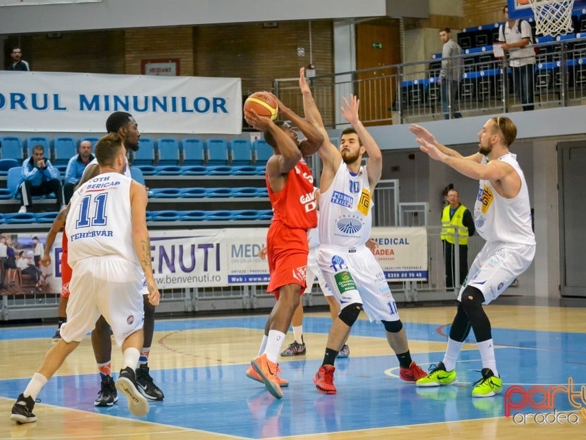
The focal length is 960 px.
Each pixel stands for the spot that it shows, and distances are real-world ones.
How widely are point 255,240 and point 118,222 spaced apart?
10.3m

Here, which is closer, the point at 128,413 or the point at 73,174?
the point at 128,413

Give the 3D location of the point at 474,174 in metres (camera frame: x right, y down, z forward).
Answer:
(1.45, -0.36, 7.67)

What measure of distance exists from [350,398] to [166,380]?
2145 mm

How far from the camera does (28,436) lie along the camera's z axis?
635 cm

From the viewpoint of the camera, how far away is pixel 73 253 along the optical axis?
23.2 feet

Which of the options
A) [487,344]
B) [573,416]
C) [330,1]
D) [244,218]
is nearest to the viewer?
[573,416]

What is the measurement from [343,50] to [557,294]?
8.64 m

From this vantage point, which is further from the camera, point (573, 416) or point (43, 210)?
point (43, 210)

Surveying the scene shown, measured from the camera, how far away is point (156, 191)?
1975cm

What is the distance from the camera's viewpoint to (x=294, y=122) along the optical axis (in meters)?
7.77

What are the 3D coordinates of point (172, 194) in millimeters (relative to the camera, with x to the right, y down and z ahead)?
(-2465, -514, 19614)

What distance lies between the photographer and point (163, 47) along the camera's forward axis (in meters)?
25.2

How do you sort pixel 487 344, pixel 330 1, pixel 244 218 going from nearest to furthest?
1. pixel 487 344
2. pixel 244 218
3. pixel 330 1

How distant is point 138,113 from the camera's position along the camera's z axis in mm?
21297

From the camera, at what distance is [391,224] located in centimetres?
2164

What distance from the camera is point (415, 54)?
25140 millimetres

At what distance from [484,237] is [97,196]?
11.1 ft

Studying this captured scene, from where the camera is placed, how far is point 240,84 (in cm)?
2185

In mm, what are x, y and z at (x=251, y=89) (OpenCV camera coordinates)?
(-1063, -3375, 24683)

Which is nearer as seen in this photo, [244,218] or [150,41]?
[244,218]

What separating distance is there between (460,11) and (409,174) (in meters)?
4.84

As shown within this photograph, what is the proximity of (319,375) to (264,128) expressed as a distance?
215cm
